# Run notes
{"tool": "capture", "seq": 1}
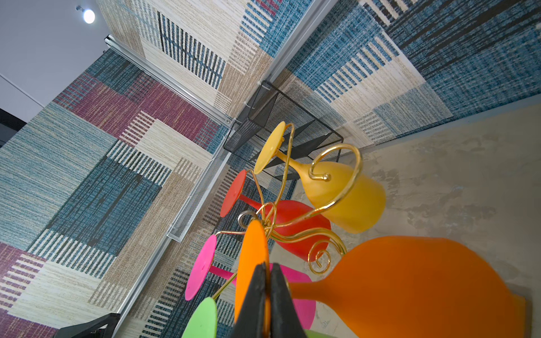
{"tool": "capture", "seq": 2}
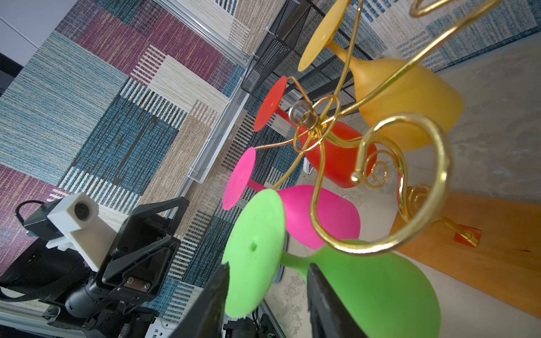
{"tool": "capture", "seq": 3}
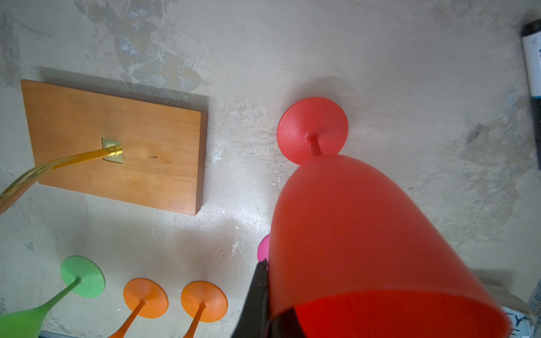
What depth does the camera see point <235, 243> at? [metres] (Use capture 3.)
About 0.267 meters.
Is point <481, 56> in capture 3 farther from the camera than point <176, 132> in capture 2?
No.
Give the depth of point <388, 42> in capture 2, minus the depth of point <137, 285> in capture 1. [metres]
-0.147 meters.
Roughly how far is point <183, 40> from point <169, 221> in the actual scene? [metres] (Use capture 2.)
About 0.701 meters.
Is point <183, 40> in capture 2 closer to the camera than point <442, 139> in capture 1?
No.
